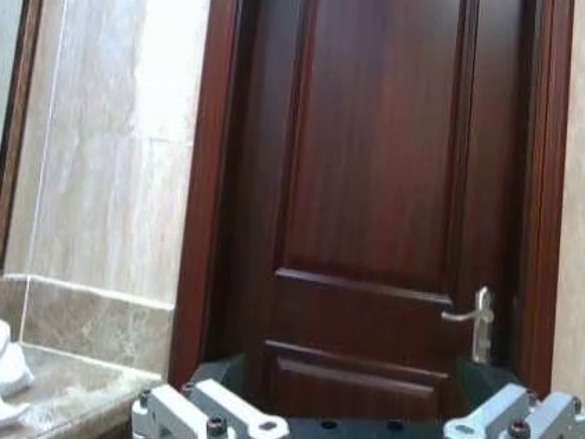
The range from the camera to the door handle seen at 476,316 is 98.4 centimeters.
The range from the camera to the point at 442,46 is 107.2 centimeters.
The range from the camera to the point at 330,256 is 107.6 centimeters.
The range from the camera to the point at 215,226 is 103.3 centimeters.
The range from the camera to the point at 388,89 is 108.5 centimeters.
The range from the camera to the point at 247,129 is 113.3 centimeters.
